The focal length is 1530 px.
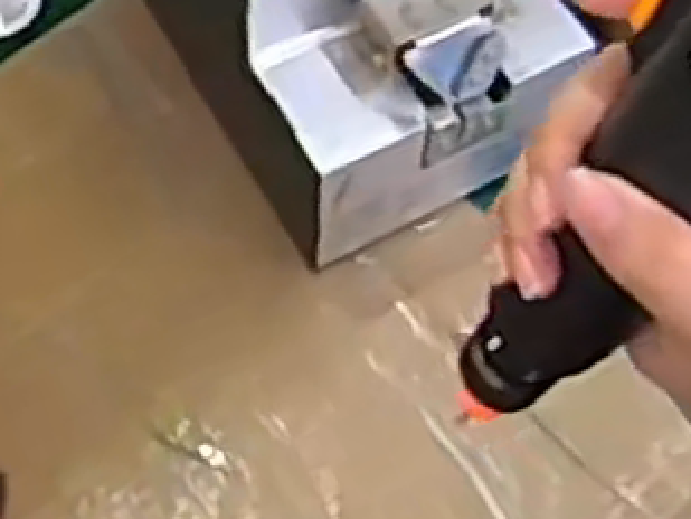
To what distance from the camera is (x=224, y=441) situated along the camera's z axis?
59.0cm

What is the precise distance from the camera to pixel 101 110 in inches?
25.71

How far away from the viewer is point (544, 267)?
0.369 meters

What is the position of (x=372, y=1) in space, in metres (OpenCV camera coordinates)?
(0.010, -0.095, 0.558)

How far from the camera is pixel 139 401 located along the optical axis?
0.597 m

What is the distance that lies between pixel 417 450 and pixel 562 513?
5.9 cm

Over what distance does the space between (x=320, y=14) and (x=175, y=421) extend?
165 millimetres

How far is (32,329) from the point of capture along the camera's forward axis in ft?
1.988

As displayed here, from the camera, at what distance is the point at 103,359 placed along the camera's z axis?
60.5 cm

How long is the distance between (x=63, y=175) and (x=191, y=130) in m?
0.058

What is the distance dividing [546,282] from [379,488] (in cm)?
23.2

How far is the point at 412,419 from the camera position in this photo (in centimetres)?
59.5

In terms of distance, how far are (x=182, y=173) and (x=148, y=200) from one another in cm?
1.9

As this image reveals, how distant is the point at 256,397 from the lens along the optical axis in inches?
23.49

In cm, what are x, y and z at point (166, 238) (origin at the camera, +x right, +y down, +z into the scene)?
(-7.4, -0.9, 63.2)

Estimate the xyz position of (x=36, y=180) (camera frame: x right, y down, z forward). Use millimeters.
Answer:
(-128, -33, 633)

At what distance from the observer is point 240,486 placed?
0.582 m
